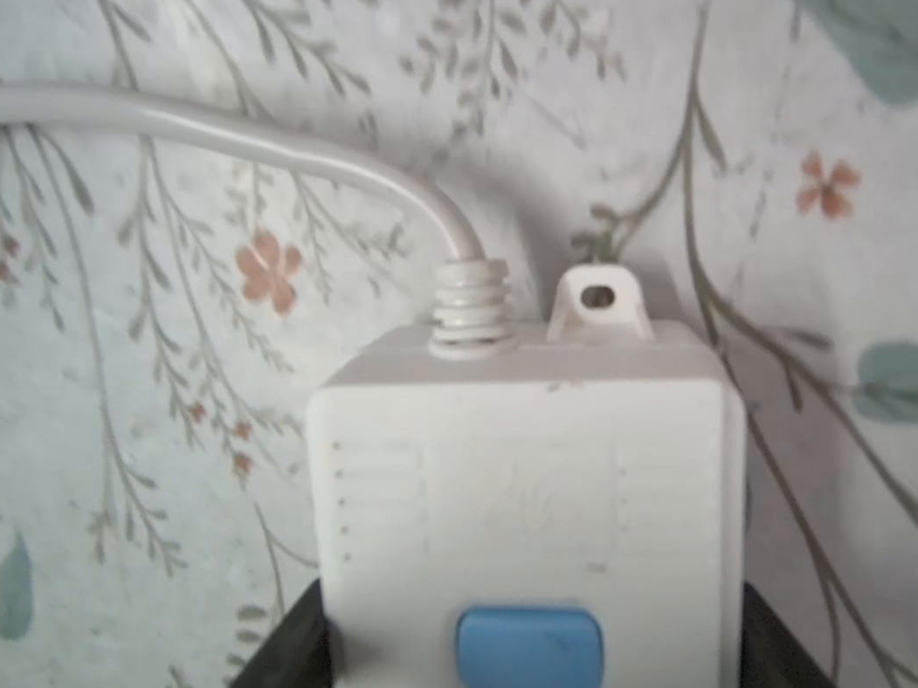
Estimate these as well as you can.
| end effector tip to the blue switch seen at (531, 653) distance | 1 in. |
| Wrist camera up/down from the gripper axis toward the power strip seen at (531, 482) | Up. |
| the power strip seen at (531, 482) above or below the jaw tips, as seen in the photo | Above. |
